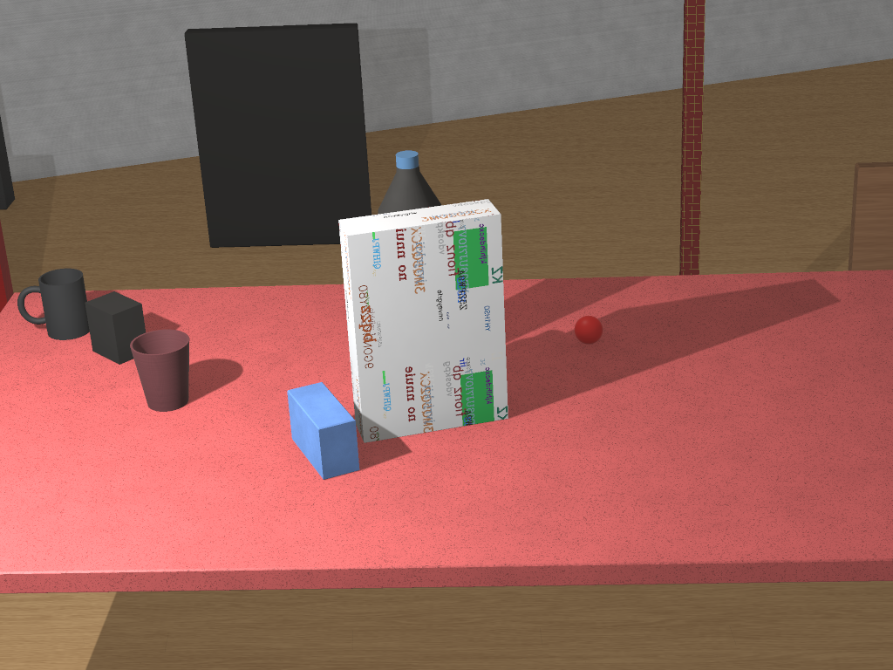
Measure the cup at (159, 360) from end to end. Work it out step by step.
Physical size ≈ 11.3 cm
Edge pixels: (159, 330), (159, 411)
Apparent size = 411 - 330 = 81 px
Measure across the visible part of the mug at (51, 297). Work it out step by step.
Physical size ≈ 10.2 cm
Edge pixels: (49, 271), (55, 338)
Apparent size = sqrt((55 - 49)^2 + (338 - 271)^2) = 67 px
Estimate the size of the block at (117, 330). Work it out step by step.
Physical size ≈ 10.5 cm
Edge pixels: (111, 292), (122, 362)
Apparent size = sqrt((122 - 111)^2 + (362 - 292)^2) = 71 px
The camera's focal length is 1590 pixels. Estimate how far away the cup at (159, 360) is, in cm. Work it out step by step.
Distance from the camera = focal length * physical size / apparent size = 1590 * 11.3 / 81 = 221.8 cm
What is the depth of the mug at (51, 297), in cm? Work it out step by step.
Distance from the camera = focal length * physical size / apparent size = 1590 * 10.2 / 67 = 242.1 cm
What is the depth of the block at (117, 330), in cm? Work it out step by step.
Distance from the camera = focal length * physical size / apparent size = 1590 * 10.5 / 71 = 235.1 cm
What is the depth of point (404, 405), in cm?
204.4
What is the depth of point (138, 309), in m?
2.29
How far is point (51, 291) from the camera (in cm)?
234.6
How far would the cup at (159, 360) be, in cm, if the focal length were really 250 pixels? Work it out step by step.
Distance from the camera = focal length * physical size / apparent size = 250 * 11.3 / 81 = 34.9 cm
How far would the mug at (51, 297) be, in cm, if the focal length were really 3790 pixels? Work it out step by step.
Distance from the camera = focal length * physical size / apparent size = 3790 * 10.2 / 67 = 577.0 cm
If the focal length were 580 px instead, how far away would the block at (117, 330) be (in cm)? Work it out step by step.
Distance from the camera = focal length * physical size / apparent size = 580 * 10.5 / 71 = 85.8 cm
